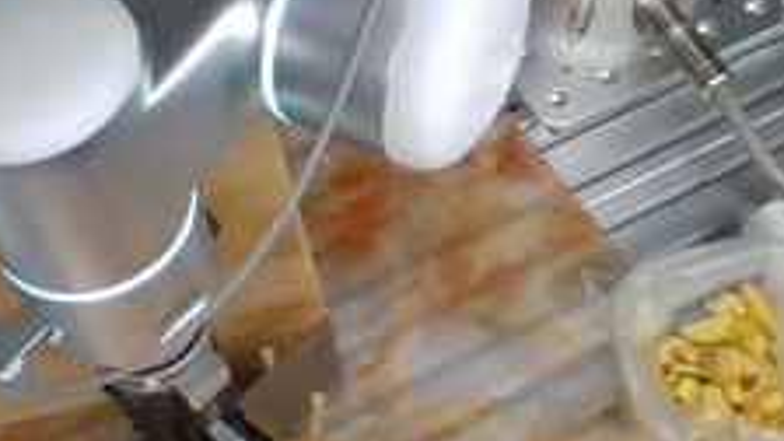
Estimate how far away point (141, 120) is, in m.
0.655
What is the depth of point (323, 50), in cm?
66.5
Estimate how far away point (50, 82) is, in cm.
60.5
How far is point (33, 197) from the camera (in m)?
0.654
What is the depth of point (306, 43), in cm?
66.8
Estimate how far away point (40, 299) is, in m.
0.747
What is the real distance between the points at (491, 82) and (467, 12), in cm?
4.4
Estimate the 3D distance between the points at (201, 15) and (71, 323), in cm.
17.1
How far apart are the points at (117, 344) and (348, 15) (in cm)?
20.3
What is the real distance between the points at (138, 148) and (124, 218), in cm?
3.7
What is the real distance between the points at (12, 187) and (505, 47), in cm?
21.3
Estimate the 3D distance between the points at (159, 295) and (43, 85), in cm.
16.4
